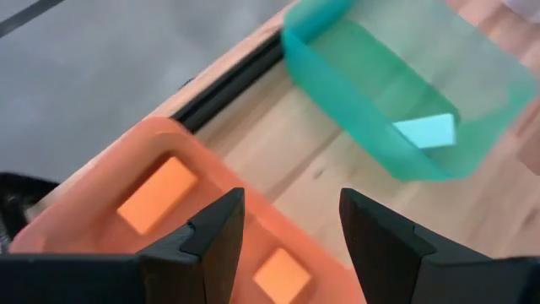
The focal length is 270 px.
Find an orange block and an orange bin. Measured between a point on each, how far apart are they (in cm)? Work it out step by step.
Orange block: at (154, 198), depth ≈ 21.8 cm
Orange bin: at (83, 226), depth ≈ 20.8 cm
Difference across the image ≈ 5.6 cm
Depth difference = 21.8 − 20.8 = 1.0 cm
Distance = √(difference across the image² + depth difference²) = √(5.6² + 1.0²) = 5.7 cm
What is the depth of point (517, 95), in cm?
22.5
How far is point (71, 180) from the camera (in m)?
0.234
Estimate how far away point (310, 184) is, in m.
0.247
